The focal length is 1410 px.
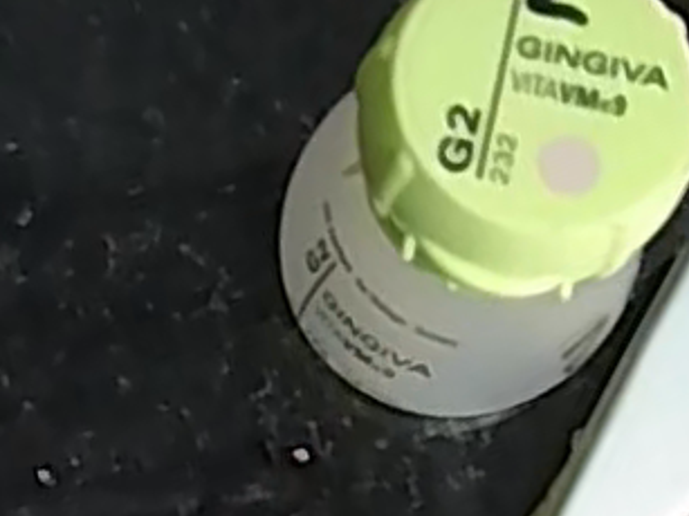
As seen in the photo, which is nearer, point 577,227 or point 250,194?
point 577,227

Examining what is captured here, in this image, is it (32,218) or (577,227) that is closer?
(577,227)

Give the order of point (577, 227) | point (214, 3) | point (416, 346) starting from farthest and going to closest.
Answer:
point (214, 3), point (416, 346), point (577, 227)

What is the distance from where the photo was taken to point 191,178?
0.141m

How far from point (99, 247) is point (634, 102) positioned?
0.059 meters

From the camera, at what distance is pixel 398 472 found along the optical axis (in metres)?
0.135

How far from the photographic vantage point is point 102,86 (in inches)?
5.65

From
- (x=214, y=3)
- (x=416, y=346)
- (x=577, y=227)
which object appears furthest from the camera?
(x=214, y=3)

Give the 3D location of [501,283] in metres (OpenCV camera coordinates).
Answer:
(0.011, 0.002, 0.103)

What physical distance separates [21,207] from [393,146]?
53 mm

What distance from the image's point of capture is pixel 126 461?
133 millimetres

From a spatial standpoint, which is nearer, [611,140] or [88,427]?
[611,140]

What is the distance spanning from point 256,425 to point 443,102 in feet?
0.154

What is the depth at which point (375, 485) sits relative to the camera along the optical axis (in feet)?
0.441

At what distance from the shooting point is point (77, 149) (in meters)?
0.141

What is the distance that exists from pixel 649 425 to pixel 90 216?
57mm

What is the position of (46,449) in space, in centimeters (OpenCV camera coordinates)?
(-2.8, 1.8, 13.3)

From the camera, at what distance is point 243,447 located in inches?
5.29

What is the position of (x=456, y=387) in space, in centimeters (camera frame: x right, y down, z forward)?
(1.1, 1.2, 13.5)

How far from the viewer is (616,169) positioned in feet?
0.328

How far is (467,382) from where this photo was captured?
135 mm

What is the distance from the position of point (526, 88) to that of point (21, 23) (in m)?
0.065
